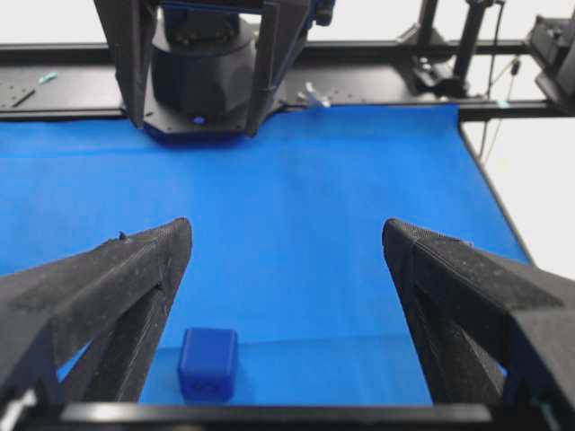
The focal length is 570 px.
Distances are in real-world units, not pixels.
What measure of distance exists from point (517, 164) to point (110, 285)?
0.655 metres

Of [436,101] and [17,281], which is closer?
[17,281]

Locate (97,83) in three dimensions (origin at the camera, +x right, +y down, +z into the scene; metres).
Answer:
(-0.245, -0.173, 0.771)

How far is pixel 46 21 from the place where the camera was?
91.8 centimetres

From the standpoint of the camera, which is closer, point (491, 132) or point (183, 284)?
point (183, 284)

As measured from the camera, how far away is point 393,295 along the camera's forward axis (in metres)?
0.528

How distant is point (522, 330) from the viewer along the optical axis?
0.088m

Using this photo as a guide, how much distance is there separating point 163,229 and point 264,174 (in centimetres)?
49.5

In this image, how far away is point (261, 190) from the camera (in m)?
0.623

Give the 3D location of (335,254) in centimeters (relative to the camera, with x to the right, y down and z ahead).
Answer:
(5.6, 4.3, 56.2)

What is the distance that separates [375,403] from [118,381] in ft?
1.180

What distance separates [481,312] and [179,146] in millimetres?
597

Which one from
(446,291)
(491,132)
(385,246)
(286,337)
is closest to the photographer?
(446,291)

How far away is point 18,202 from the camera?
1.947ft

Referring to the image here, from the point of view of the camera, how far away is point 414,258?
13.5 cm

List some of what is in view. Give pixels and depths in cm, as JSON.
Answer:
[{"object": "block", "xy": [209, 363], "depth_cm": 42.3}]

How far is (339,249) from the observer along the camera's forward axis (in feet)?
1.862

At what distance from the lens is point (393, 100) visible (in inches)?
30.44
